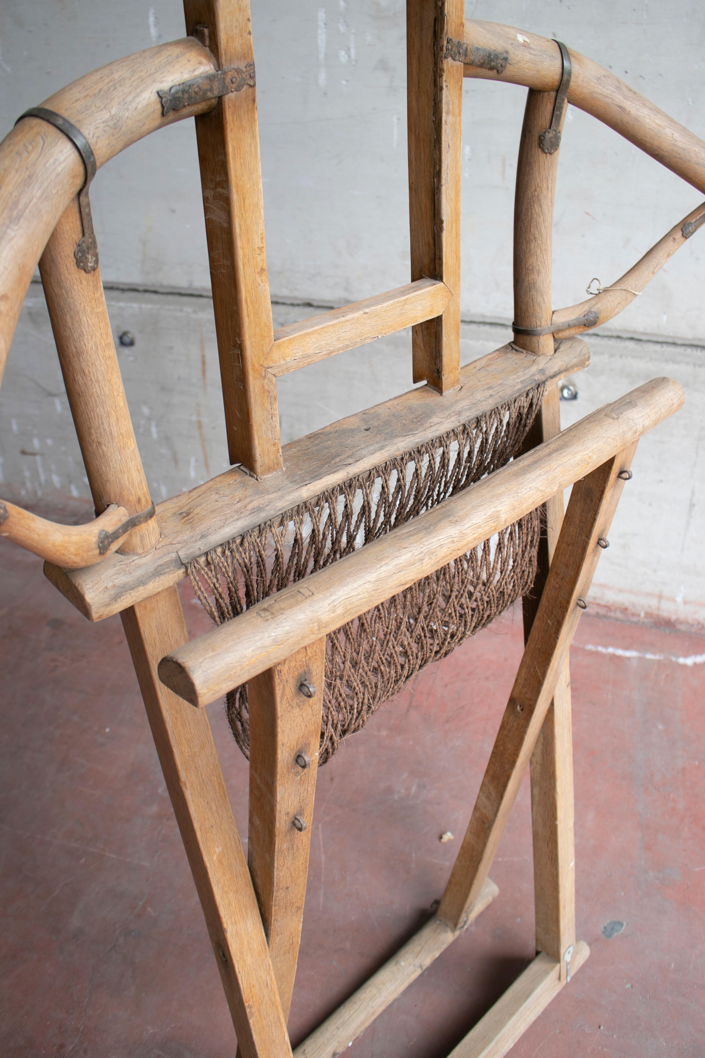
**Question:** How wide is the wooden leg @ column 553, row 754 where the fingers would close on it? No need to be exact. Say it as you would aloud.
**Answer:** Forty-three millimetres.

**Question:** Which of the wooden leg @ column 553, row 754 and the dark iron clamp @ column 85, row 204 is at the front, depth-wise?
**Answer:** The dark iron clamp.

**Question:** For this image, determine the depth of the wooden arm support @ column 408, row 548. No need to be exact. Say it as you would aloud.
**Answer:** Nine hundred twenty-one millimetres.

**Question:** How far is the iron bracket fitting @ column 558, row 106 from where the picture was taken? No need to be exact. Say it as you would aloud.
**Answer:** One thousand sixty-four millimetres.

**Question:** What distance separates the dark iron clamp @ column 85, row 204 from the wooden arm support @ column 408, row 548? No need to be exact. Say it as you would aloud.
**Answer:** Three hundred thirty-eight millimetres.

